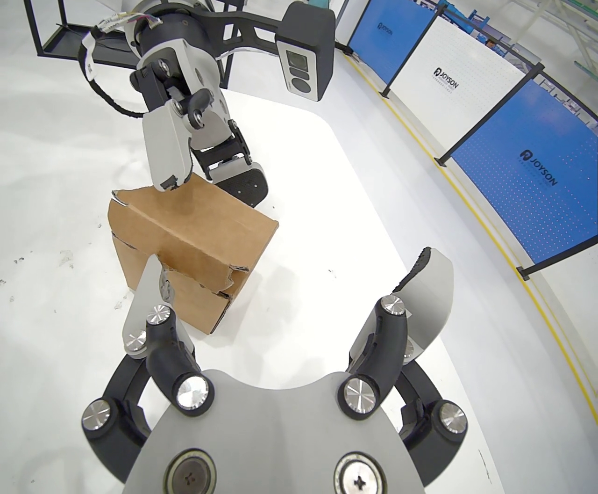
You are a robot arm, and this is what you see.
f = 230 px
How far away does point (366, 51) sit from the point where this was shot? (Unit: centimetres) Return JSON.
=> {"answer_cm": 301.0}
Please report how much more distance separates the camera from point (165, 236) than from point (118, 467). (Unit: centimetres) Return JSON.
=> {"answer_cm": 5.4}
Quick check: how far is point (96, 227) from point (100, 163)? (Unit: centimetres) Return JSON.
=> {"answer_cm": 8.8}
